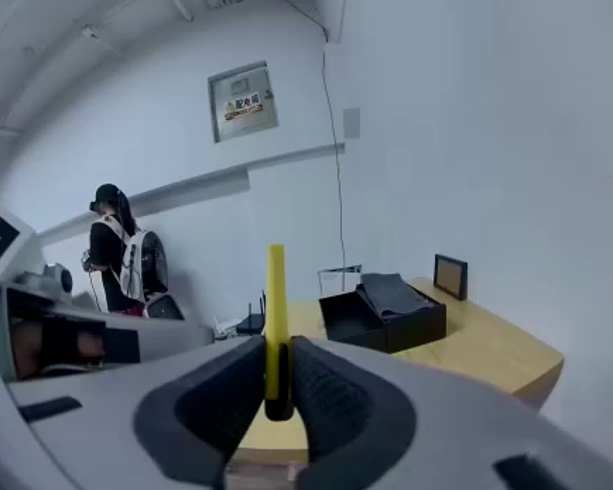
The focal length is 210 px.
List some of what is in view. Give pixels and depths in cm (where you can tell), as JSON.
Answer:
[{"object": "thin yellow stick", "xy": [277, 315], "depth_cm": 11.8}, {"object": "black box", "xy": [379, 315], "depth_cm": 43.9}, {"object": "backpack", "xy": [125, 266]}]

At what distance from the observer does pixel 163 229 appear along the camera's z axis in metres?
1.506

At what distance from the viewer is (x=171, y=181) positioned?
4.308 ft

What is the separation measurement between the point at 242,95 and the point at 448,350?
67.96 inches

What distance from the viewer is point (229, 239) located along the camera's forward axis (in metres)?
1.501

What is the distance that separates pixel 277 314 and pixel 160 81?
83.88 inches

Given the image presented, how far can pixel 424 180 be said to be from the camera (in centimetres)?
68.8

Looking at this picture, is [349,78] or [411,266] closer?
[411,266]

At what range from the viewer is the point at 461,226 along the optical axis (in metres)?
0.553

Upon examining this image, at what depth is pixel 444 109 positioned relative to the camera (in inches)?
19.33

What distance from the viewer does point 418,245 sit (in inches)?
31.68

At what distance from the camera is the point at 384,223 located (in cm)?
109.7

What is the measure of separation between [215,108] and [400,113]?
1.270 metres

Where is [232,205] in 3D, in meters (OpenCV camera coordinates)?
(-0.538, -0.289, 1.469)

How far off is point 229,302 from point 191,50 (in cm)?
212.7

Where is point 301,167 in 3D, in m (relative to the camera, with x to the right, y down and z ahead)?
(-0.025, -0.505, 1.334)

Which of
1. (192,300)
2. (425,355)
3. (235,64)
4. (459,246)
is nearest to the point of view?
(425,355)

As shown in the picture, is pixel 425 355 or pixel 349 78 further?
pixel 349 78
